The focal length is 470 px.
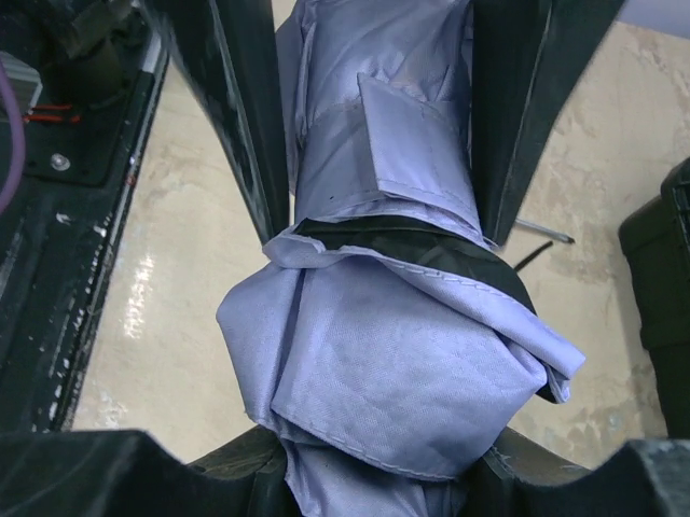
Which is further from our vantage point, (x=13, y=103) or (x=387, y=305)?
(x=13, y=103)

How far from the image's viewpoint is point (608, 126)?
54.4cm

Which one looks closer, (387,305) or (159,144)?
(387,305)

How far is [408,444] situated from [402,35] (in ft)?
0.317

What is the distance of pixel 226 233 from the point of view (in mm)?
435

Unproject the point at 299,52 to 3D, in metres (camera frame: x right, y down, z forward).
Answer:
(-0.012, -0.056, 0.128)

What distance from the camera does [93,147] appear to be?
0.437 meters

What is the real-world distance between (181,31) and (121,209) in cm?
38.3

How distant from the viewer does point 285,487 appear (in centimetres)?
8.1

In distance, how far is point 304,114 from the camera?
125 mm

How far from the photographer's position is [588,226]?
1.605ft

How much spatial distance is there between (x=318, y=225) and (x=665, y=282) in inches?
17.63

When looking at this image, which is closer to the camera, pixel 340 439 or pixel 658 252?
pixel 340 439

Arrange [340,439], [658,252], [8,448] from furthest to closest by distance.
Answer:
1. [658,252]
2. [340,439]
3. [8,448]

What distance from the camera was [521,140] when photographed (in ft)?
0.311

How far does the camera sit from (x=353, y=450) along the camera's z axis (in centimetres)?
7.7

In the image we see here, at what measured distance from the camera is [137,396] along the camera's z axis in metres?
0.380

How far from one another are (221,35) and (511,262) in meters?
0.425

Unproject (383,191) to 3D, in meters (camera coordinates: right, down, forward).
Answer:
(0.008, -0.013, 0.093)

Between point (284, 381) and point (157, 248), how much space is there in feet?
1.219

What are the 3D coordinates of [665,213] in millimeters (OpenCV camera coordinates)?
(303, -43, 411)

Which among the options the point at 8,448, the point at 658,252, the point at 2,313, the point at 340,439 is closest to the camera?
the point at 8,448

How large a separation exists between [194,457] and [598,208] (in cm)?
47.1
